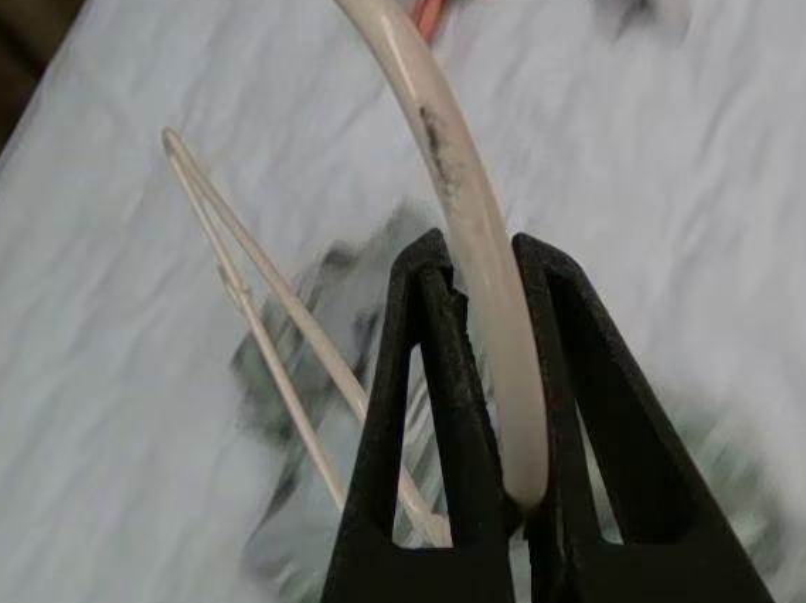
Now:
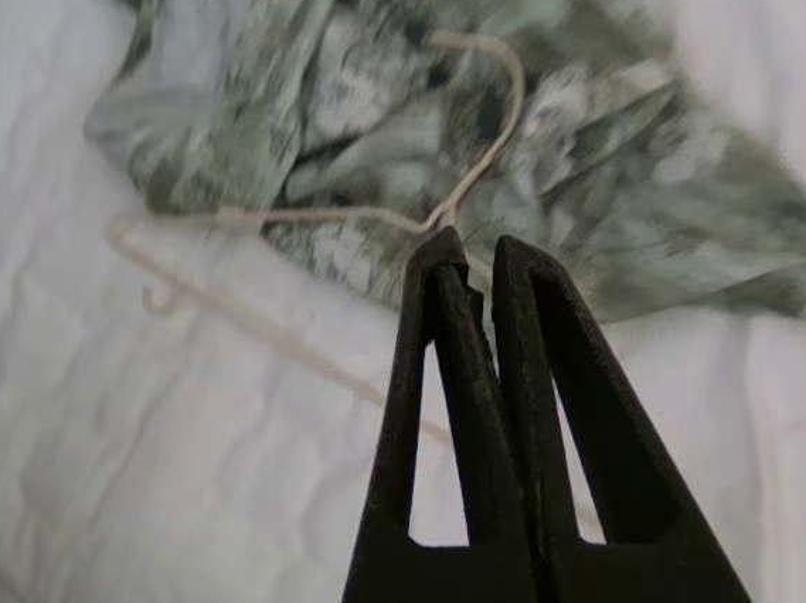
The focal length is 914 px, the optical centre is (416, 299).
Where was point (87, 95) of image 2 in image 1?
[241, 523]
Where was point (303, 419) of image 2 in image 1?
out of view
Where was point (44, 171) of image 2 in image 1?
[204, 595]
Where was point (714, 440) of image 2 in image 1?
out of view
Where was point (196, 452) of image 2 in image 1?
out of view
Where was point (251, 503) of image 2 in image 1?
out of view
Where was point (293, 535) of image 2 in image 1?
out of view
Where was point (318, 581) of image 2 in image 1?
out of view
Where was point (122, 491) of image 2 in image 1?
out of view
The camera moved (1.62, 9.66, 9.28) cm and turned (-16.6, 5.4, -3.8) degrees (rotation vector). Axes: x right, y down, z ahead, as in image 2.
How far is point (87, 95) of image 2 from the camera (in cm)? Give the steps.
In image 1: (241, 523)
Lens distortion: small
Corrected for the turn = (241, 523) rotated by (16.6, -5.4, 3.8) degrees = (149, 241)
Disparity in y = 241 - 95 = 146 px
Pixels from centre = 241 - 299 = -58 px
Depth = (focal length * move down - pixels from centre * move ahead) / disparity = (914 * 9.66 - (-58) * 9.28) / 146 = (8829.24 - (-538.24)) / 146 = 9367.48 / 146 = 64.2 cm
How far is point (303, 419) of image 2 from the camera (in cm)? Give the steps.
In image 1: out of view, so can't triangulate
Depth by eye ≈ 57.1 cm
